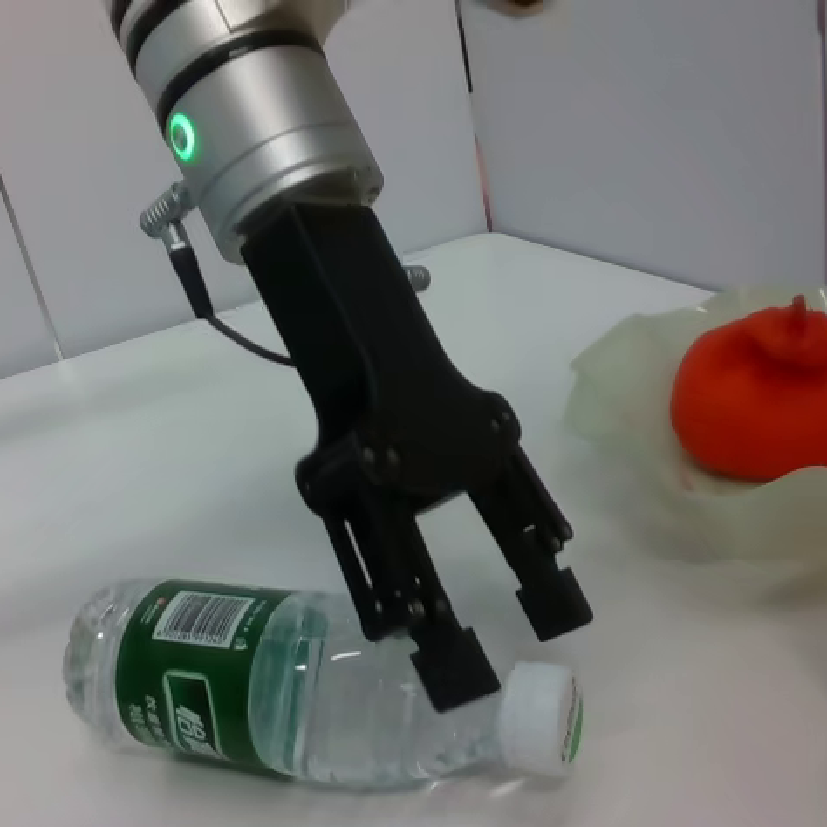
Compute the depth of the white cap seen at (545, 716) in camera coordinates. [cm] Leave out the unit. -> 31.8
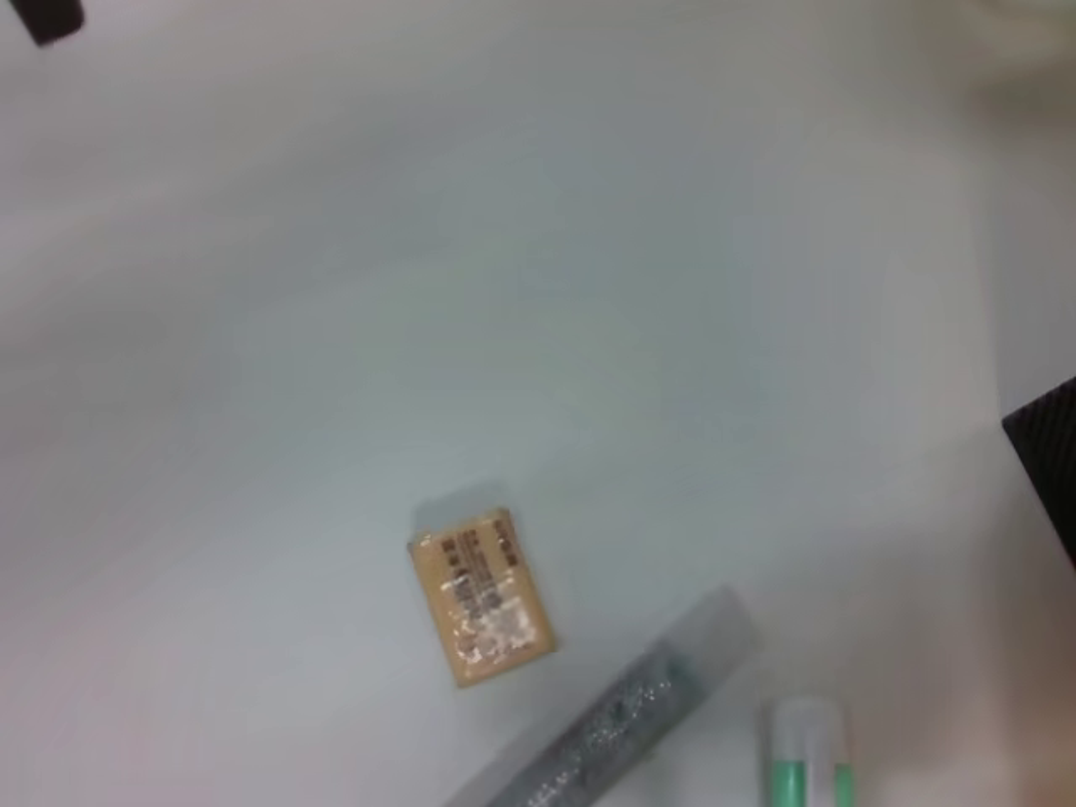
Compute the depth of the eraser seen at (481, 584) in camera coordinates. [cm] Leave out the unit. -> 21.2
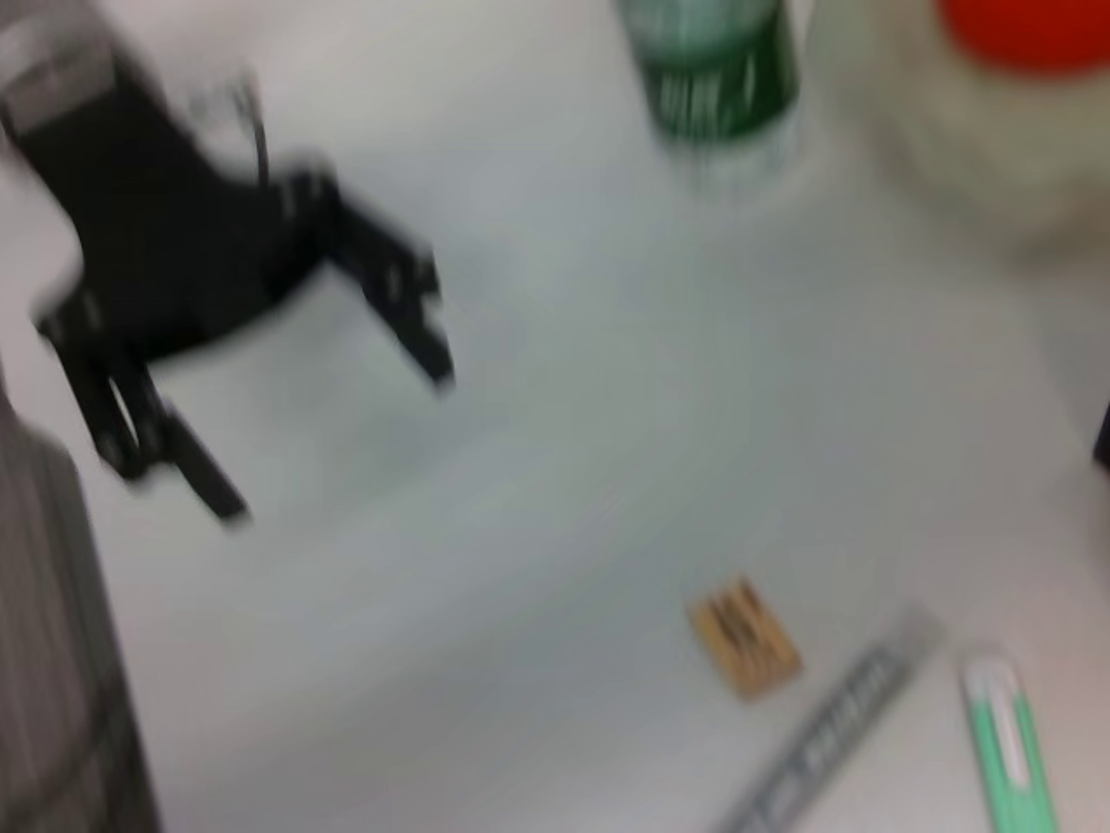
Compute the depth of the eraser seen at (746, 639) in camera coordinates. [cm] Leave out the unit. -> 32.4
